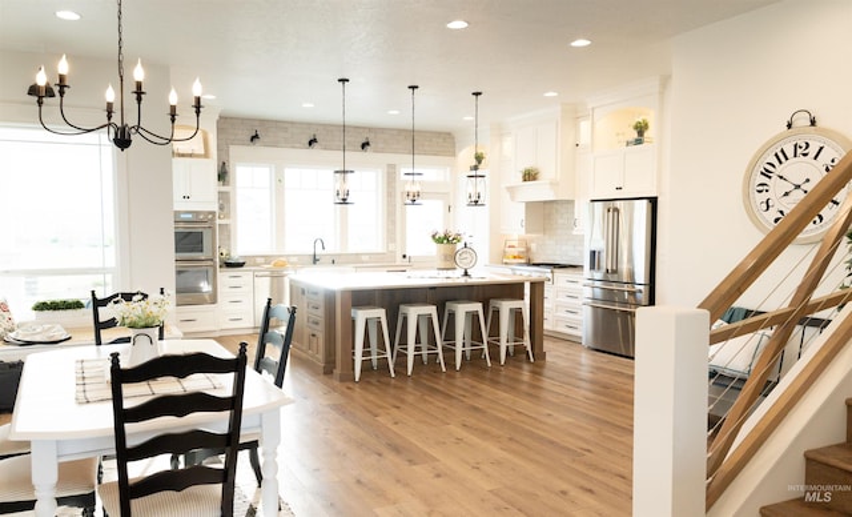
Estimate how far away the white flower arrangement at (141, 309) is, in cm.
289.3
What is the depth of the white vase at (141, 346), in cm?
288.7
